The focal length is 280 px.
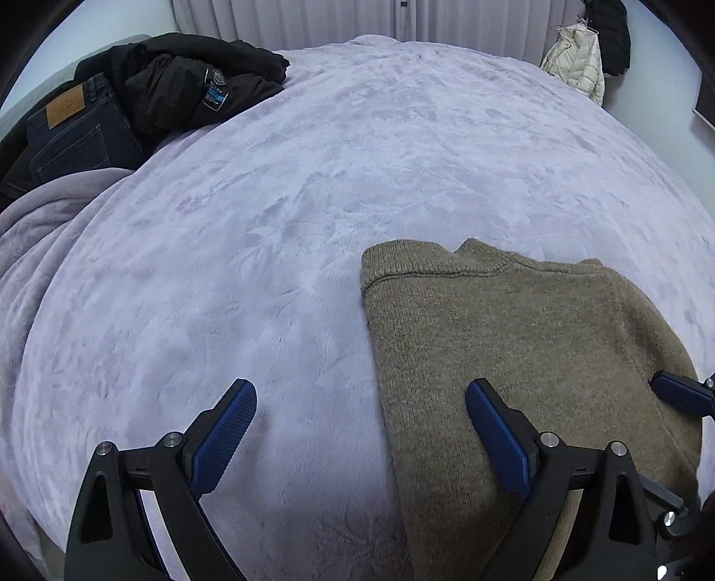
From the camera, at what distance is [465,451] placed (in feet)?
0.311

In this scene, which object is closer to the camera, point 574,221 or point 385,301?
point 385,301

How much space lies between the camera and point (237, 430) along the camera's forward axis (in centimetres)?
9.3

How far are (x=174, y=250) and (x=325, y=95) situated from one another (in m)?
0.358

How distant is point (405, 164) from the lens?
241 millimetres

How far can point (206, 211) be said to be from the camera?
0.231 meters

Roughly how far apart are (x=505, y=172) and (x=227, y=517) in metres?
0.361

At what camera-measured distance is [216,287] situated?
0.179 meters

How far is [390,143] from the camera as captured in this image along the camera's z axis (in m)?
0.263

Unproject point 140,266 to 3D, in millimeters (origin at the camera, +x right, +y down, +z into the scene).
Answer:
(-205, -36, 197)

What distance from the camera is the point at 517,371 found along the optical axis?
116mm

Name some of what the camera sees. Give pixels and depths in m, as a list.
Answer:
- bed [313, 178]: 0.236 m

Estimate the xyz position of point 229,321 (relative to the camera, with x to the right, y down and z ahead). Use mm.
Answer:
(-84, 10, 164)

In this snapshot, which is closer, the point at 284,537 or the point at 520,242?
the point at 284,537

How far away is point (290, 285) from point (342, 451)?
0.107 metres

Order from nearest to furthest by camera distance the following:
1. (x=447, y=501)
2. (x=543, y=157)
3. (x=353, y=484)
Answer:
(x=447, y=501)
(x=353, y=484)
(x=543, y=157)

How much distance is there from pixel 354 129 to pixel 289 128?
0.092 meters

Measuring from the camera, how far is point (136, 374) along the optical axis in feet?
0.464
